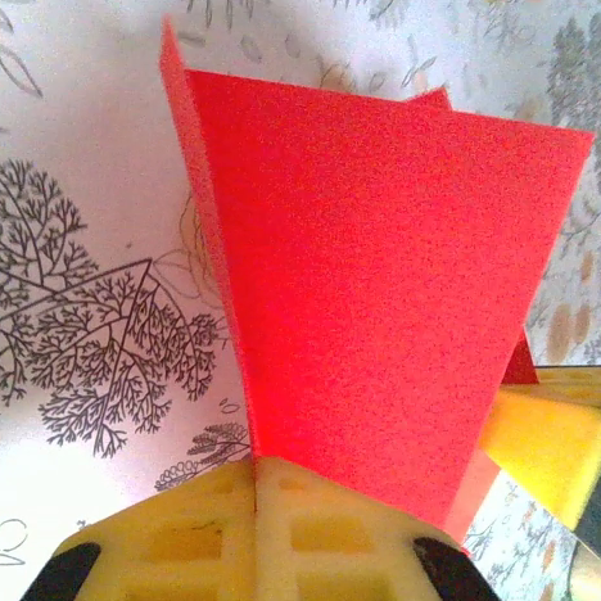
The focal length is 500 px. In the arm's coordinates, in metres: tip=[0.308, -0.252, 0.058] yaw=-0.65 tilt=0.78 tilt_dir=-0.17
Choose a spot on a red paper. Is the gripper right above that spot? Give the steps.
Red paper: pixel (380, 243)
Going straight down, the gripper lands at: (144, 424)
Error right in the image ≈ 0.045 m
Error up in the image ≈ 0.044 m
Image right, in the arm's axes = (cos(yaw), sin(yaw)) = (cos(-0.65), sin(-0.65)) = (0.796, -0.605)
Image up, in the arm's axes = (-sin(yaw), cos(yaw)) = (0.605, 0.796)
Move = error right × image right + error up × image up = 0.045 × (0.796, -0.605) + 0.044 × (0.605, 0.796) = (0.062, 0.008) m
Target = tip + move = (0.308, -0.252) + (0.062, 0.008) = (0.370, -0.244) m
Distance to move = √(0.062² + 0.008²) = 0.063 m
Lined up (within 0.02 m)? 0.063 ≥ 0.02, so no
